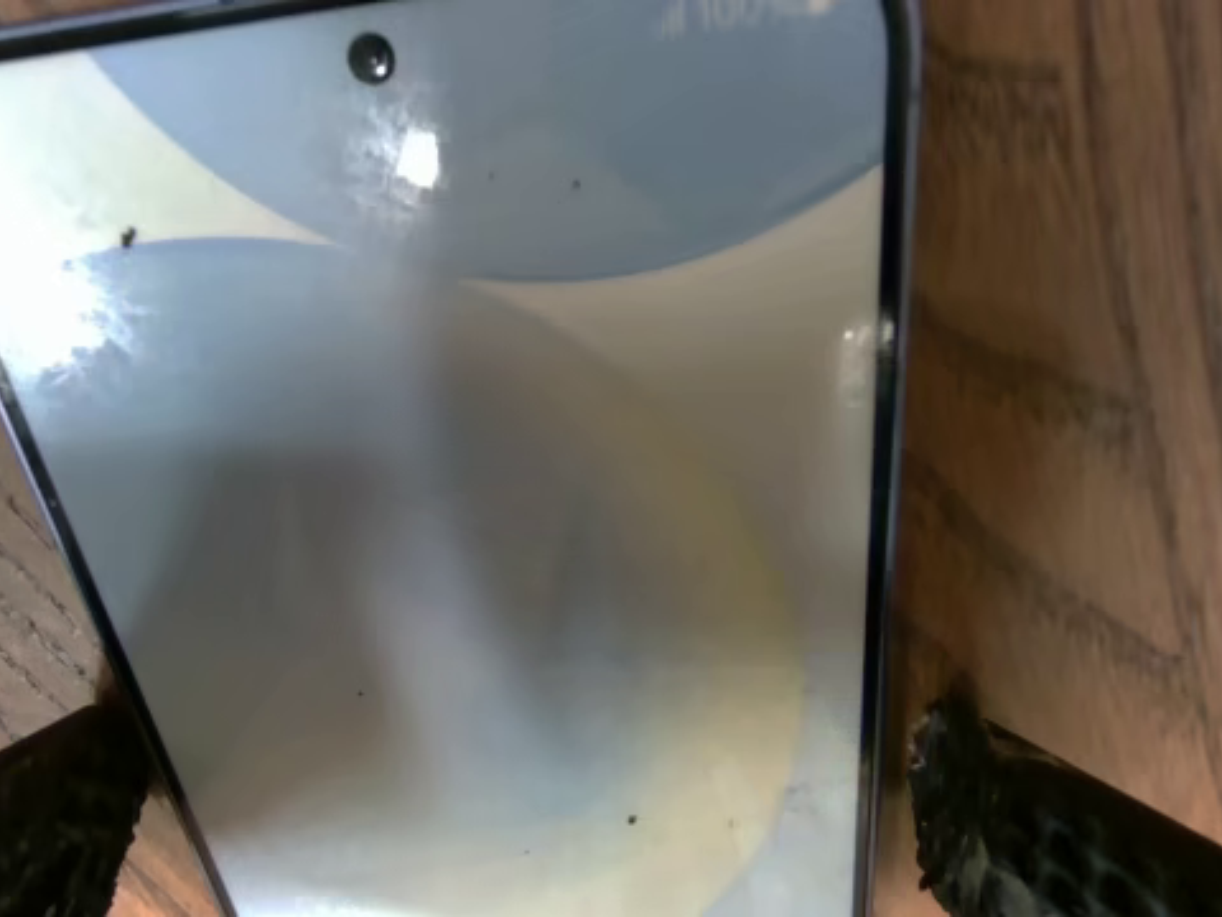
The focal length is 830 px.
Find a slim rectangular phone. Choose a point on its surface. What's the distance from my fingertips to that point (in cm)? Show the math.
Where the fingertips would meet: pixel (533, 753), depth ≈ 9.5 cm
Slim rectangular phone: pixel (423, 271), depth ≈ 6.4 cm
Ahead = object depth − fingertip depth = 6.4 − 9.5 = -3.1 cm
Right of the fingertips ≈ -0.8 cm
Down from the fingertips ≈ -4.8 cm
Distance = √(ahead² + right² + down²) = √((-3.1)² + (-0.8)² + (-4.8)²) = 5.8 cm
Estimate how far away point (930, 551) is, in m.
0.085
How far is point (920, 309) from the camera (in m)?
0.074
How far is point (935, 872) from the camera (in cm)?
9.6
